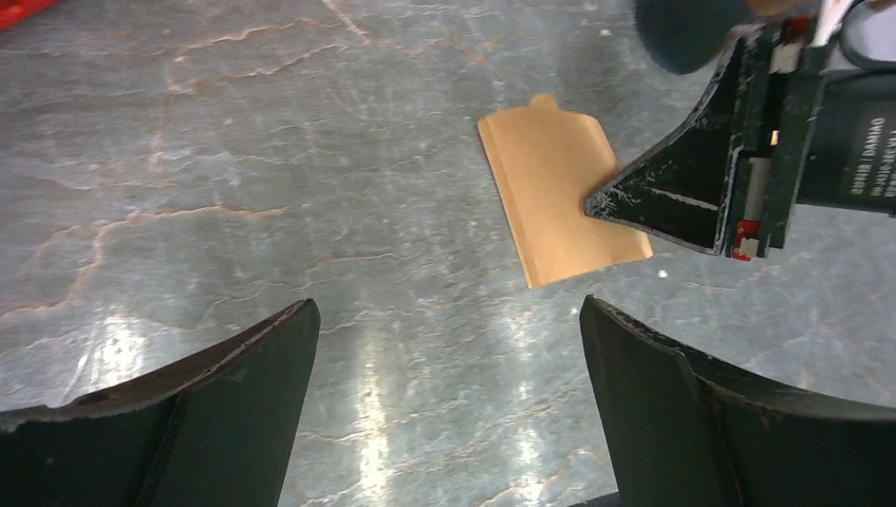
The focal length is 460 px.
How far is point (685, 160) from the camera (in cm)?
22.0
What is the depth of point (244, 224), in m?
0.228
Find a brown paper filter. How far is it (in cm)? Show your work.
Pixel: (552, 158)
Edges: (503, 204), (619, 167)
Apparent size = sqrt((619 - 503)^2 + (204 - 167)^2) = 122 px
Real size ≈ 7.5 cm
Distance from the camera = focal length * real size / apparent size = 460 * 7.5 / 122 = 28.3 cm
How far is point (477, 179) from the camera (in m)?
0.295
